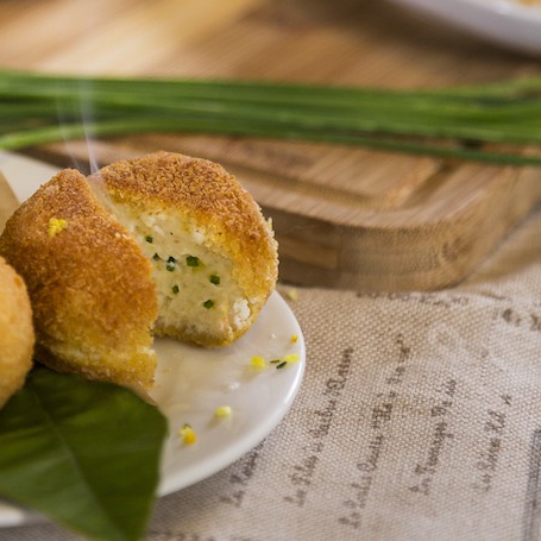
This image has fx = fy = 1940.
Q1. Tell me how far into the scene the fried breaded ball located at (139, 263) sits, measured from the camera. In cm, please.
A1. Estimated at 37.1 cm.

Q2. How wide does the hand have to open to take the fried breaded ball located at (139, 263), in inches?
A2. 1.9 in

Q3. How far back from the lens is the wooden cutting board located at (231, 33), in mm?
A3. That's 579 mm.

